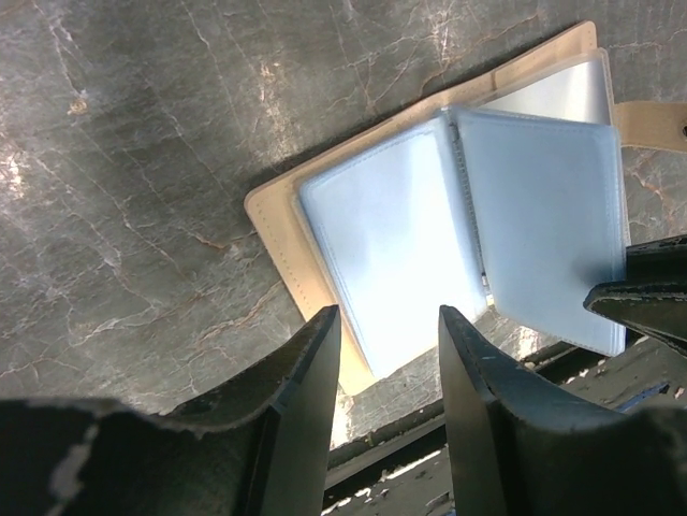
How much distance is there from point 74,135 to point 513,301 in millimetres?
162

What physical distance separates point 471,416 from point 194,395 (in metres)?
0.120

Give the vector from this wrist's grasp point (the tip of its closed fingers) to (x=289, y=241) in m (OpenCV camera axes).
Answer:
(-0.033, -0.025, 0.017)

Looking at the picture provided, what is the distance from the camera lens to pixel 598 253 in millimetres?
144

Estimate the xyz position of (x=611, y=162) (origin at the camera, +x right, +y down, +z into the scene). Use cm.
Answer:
(7.9, -2.8, 12.8)

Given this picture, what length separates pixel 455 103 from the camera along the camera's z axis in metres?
0.170

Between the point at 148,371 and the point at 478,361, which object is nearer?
the point at 478,361

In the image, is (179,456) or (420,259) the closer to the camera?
(179,456)

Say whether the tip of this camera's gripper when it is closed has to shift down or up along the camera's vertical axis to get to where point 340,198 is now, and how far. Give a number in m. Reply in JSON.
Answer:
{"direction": "up", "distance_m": 0.039}

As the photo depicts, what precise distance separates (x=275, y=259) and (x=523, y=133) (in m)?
0.094

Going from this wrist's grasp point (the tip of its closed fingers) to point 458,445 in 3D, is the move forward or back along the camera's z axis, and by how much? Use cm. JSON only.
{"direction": "back", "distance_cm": 5.3}

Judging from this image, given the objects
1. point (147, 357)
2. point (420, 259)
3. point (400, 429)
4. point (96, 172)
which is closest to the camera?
point (96, 172)

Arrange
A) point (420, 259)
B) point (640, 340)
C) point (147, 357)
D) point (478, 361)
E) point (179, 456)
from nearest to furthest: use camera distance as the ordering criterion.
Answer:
point (179, 456) → point (478, 361) → point (147, 357) → point (420, 259) → point (640, 340)

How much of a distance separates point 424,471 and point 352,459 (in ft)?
0.166

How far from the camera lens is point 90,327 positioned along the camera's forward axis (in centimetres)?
15.0

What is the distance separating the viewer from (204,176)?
146 millimetres

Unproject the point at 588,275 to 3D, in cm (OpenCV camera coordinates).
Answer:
(8.5, 0.6, 15.1)

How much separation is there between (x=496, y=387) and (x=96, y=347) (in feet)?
0.415

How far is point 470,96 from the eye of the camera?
172 millimetres

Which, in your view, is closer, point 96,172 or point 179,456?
point 179,456

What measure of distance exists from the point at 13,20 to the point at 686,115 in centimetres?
22.3

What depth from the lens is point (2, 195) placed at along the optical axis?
0.128 meters

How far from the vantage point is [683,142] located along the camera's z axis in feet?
0.589

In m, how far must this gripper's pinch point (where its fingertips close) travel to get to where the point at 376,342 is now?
0.045

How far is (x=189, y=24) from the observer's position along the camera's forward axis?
13.0 cm

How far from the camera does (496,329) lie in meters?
0.232

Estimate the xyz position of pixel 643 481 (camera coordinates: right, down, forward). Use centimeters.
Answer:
(2.2, 1.7, 3.2)
